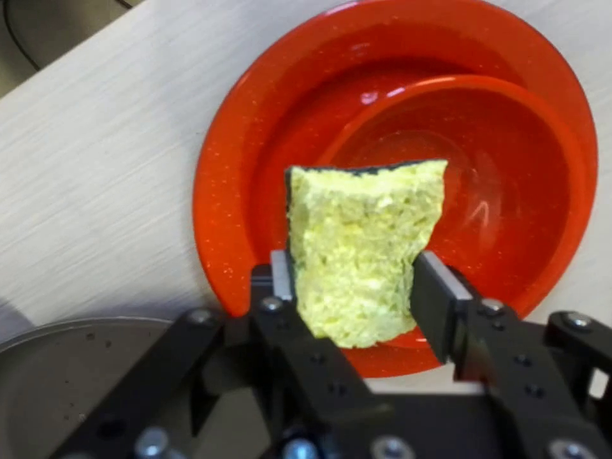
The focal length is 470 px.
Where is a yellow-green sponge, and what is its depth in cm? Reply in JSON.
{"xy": [368, 245], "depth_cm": 15.7}
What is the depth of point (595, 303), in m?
0.360
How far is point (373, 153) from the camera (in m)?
0.294
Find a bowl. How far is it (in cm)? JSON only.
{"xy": [511, 166], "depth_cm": 28.4}
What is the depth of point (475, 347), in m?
0.112
